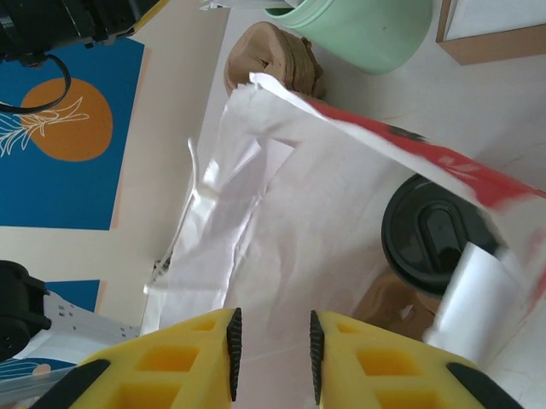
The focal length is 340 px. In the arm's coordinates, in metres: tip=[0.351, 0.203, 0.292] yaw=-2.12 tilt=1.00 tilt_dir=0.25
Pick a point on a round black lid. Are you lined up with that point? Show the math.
Round black lid: pixel (440, 234)
Where the gripper would land if lowered straight down: (523, 283)
Error right in the picture: about -0.013 m
Error up in the picture: about 0.034 m
Picture right, in the arm's axes = (cos(yaw), sin(yaw)) = (cos(-2.12), sin(-2.12)) = (-0.522, -0.853)
Picture up, in the arm's axes = (-sin(yaw), cos(yaw)) = (0.853, -0.522)
Move = error right * picture right + error up * picture up = -0.013 * (-0.522, -0.853) + 0.034 * (0.853, -0.522) = (0.036, -0.007) m
Goal = tip + move = (0.351, 0.203) + (0.036, -0.007) = (0.387, 0.196) m
Distance to move = sqrt(0.036^2 + (-0.007)^2) = 0.037 m
Lined up (within 0.02 m)? 0.037 >= 0.02, so no
